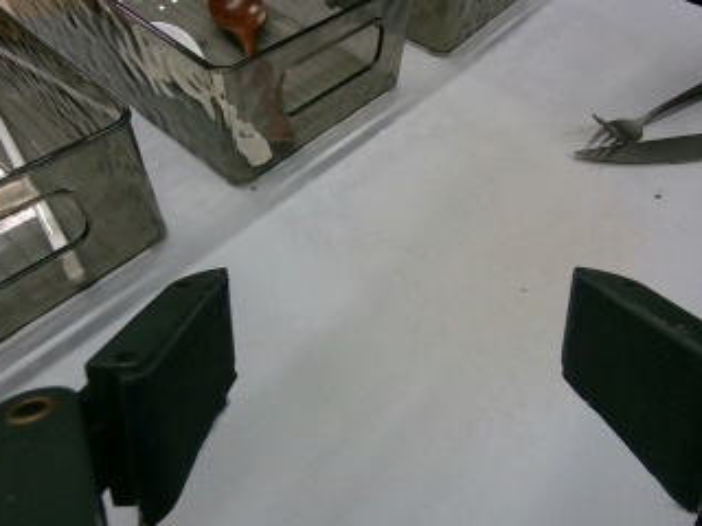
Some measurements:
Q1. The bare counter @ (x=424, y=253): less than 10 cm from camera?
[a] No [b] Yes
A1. a

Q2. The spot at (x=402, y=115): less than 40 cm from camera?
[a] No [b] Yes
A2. b

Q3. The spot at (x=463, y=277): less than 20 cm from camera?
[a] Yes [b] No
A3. b

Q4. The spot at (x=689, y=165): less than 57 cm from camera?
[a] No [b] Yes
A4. b

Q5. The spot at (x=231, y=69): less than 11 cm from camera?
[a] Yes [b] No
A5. b

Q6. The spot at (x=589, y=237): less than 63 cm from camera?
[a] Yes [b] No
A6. a

